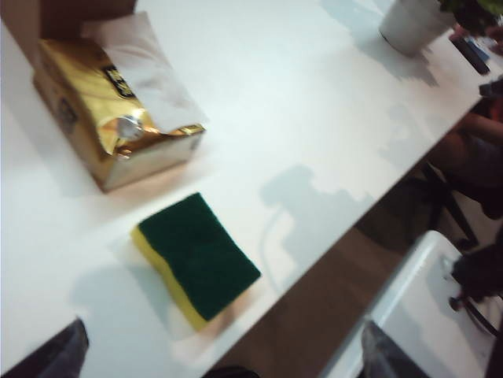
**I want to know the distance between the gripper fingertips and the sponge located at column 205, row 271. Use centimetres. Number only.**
21.7

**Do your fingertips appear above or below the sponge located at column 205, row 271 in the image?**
Below.

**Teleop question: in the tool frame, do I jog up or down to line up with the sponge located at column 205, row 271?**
down

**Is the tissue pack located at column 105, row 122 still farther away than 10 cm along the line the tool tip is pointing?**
Yes.

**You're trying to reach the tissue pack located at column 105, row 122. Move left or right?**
left

